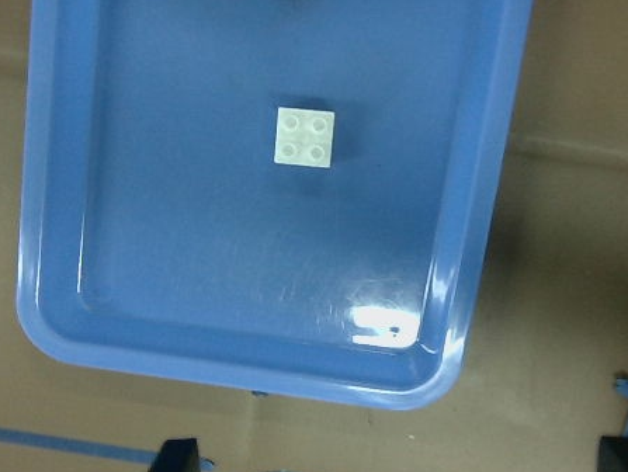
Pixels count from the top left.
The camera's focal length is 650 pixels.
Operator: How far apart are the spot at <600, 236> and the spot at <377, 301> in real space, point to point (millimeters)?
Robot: about 145 millimeters
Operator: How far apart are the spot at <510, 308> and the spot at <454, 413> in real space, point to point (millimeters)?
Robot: about 80 millimeters
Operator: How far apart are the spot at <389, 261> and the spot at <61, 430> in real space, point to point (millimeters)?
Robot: about 249 millimeters
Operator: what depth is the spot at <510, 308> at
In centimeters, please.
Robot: about 41.0 centimeters
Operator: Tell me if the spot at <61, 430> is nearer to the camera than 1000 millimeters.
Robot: yep
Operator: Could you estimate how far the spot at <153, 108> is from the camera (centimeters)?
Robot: about 39.9 centimeters
